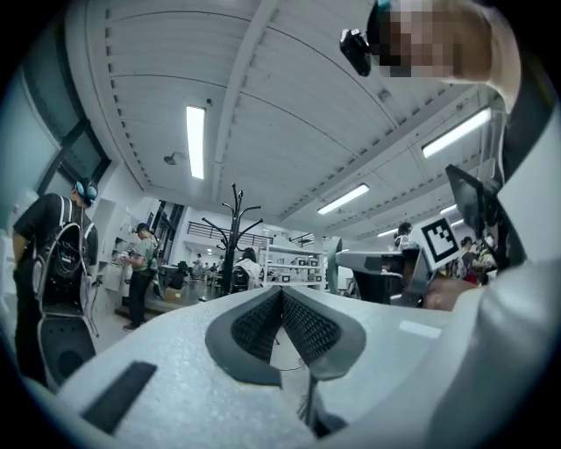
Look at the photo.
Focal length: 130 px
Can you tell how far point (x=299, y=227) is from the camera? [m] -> 4.057 meters.
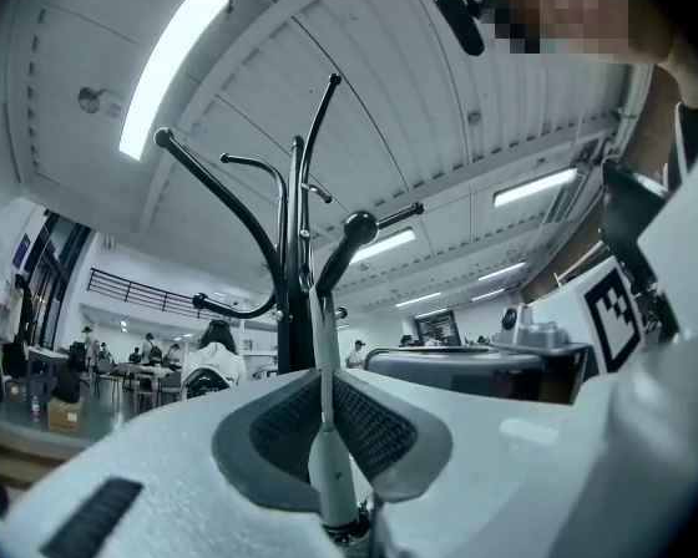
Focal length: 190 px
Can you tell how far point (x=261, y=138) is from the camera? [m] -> 1.201 meters.
